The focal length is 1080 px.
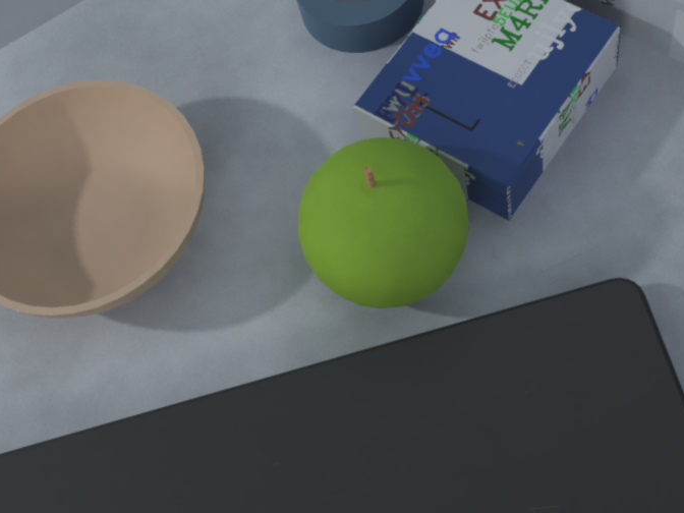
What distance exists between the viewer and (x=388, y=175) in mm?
365

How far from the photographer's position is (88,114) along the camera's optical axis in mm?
444

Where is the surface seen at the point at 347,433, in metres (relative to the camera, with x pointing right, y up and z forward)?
(0.002, -0.062, 0.376)

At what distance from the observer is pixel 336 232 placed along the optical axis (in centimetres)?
36.5

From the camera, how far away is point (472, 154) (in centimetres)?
39.6

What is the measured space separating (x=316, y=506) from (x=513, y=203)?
13.4 centimetres

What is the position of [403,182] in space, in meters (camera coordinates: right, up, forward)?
(0.021, 0.025, 0.364)

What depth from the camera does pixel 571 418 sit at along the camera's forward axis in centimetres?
36.4

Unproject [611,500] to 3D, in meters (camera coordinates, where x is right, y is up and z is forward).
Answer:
(0.089, -0.080, 0.351)

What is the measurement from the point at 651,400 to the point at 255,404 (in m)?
0.138

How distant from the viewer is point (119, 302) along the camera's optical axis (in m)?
0.396

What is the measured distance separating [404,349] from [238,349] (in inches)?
2.61

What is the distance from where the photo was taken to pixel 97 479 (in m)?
0.384

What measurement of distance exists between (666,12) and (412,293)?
15.1 cm

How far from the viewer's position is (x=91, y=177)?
0.449 m

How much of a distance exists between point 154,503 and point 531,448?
0.132 m

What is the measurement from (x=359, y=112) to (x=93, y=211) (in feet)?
0.385

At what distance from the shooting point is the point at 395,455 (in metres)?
0.370
